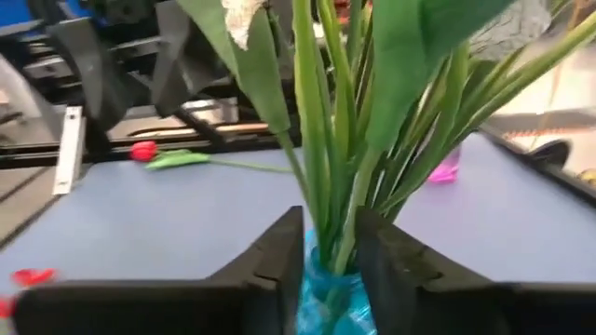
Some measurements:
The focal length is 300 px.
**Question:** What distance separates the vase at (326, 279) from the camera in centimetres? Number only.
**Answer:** 13.5

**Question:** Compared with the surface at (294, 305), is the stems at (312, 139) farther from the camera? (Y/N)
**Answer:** Y.

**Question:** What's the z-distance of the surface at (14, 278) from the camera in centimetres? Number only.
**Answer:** 28.8

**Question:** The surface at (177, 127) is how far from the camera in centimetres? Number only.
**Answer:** 65.2

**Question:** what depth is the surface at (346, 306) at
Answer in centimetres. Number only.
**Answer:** 14.2

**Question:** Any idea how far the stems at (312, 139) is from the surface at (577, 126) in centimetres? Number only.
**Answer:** 367.6

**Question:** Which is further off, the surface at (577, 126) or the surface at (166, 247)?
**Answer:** surface at (577, 126)

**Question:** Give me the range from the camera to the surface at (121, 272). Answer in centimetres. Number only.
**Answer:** 31.4

